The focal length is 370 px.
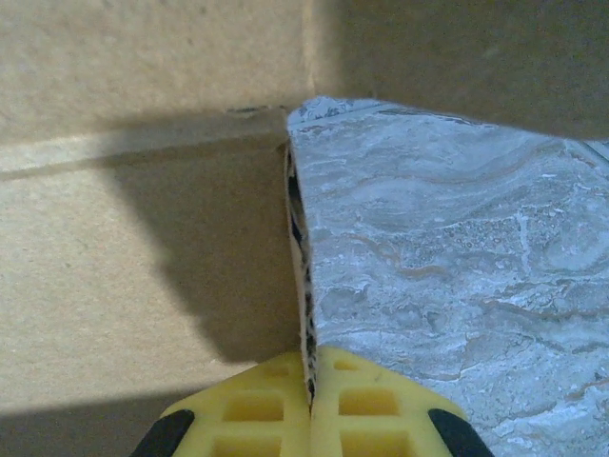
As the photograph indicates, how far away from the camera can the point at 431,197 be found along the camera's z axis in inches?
11.61

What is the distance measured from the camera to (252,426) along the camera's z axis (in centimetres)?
6.0

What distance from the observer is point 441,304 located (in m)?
0.236

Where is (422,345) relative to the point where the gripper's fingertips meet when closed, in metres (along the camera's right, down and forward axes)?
(0.069, 0.034, 0.127)

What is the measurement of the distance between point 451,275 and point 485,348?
0.168ft

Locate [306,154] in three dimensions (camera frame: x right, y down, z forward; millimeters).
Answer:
(1, -67, 336)

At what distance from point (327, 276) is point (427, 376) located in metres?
0.087

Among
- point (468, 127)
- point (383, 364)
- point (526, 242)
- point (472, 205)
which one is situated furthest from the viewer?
point (468, 127)

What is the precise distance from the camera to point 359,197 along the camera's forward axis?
11.77 inches

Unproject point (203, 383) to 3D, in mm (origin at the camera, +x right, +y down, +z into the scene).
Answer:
(-30, 45, 107)

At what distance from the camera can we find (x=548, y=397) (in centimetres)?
19.8

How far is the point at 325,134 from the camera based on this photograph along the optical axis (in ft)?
1.160

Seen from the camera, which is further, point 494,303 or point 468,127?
point 468,127

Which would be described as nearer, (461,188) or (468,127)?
(461,188)

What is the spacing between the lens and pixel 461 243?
26.5 centimetres

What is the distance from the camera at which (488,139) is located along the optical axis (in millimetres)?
336

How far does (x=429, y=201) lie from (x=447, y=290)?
0.080 meters

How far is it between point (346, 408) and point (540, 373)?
0.189 meters

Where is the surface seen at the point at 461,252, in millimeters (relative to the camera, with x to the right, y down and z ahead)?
(110, 17, 260)

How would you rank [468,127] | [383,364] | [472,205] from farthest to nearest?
[468,127], [472,205], [383,364]

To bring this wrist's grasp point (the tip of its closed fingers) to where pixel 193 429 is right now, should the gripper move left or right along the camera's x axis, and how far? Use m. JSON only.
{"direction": "left", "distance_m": 0.019}

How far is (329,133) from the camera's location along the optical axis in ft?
1.162

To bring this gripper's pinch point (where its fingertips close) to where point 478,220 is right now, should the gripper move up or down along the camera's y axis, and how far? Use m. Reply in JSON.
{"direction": "up", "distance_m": 0.042}

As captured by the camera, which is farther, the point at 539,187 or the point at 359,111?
the point at 359,111

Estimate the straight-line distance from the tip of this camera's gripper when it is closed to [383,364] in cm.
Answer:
13.6

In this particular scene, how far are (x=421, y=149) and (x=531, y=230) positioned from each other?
114 millimetres
